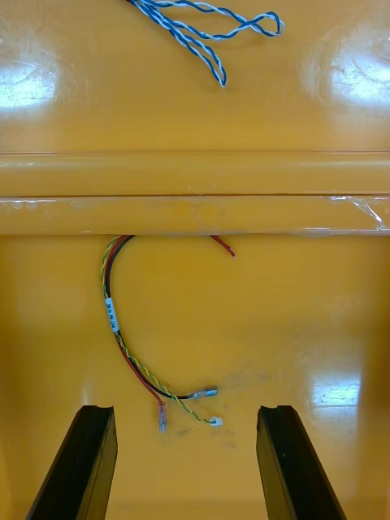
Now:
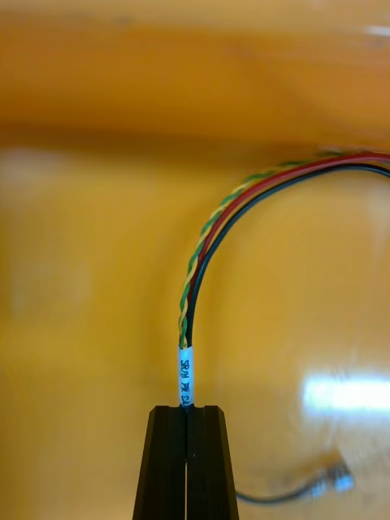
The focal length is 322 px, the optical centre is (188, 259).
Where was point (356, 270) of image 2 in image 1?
[188, 278]
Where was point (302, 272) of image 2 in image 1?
[160, 281]
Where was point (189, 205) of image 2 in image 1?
[98, 253]
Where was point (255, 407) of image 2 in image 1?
[151, 356]
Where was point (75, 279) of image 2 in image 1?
[46, 294]
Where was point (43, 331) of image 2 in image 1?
[33, 323]
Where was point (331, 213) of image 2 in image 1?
[168, 251]
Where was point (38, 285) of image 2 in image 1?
[28, 298]
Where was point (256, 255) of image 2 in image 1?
[135, 275]
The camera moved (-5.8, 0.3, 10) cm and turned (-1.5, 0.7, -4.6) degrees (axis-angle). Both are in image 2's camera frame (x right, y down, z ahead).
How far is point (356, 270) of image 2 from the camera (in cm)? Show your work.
Match in image 1: (188, 278)
Lens distortion: small
Without the rotation = (188, 278) rotated by (1.5, -0.7, 4.6) degrees = (183, 269)
Disparity in x = 183 - 356 = -173 px
Pixels from centre = 183 - 188 = -5 px
Depth = (focal length * move right - pixels from centre * move ahead) / disparity = (322 * (-5.8) - (-5) * 10) / (-173) = (-1867.6 - (-50)) / (-173) = -1817.6 / (-173) = 10.5 cm
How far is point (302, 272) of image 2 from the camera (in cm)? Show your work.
Match in image 1: (160, 281)
Lens distortion: small
Without the rotation = (160, 281) rotated by (1.5, -0.7, 4.6) degrees = (155, 270)
Disparity in x = 155 - 302 = -147 px
Pixels from centre = 155 - 188 = -33 px
Depth = (focal length * move right - pixels from centre * move ahead) / disparity = (322 * (-5.8) - (-33) * 10) / (-147) = (-1867.6 - (-330)) / (-147) = -1537.6 / (-147) = 10.5 cm
